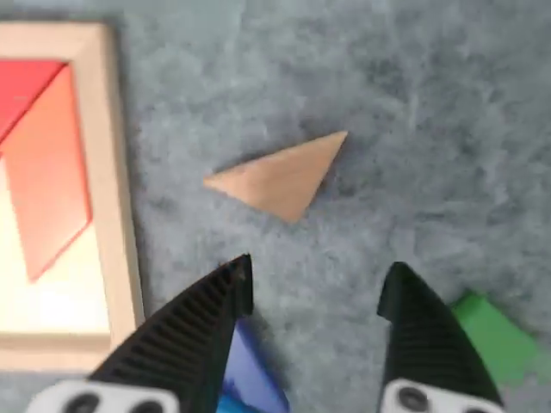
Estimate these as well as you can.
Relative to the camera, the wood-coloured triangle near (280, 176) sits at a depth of 12 cm.
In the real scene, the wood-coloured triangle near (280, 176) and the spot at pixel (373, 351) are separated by 8 cm, point to point.
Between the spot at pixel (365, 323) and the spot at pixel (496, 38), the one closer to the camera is the spot at pixel (496, 38).
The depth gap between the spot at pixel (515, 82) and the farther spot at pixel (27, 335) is 4 cm.
